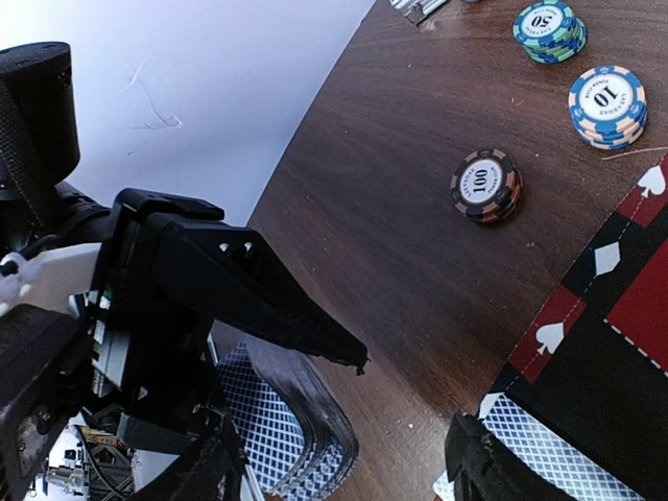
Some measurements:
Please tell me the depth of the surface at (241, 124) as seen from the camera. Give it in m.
0.438 meters
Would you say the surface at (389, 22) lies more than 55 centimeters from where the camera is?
no
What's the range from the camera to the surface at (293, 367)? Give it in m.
0.101 meters
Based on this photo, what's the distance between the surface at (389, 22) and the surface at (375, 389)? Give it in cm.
35.1 centimeters
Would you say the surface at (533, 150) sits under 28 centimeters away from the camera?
yes
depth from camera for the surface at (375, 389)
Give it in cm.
20.3 centimeters
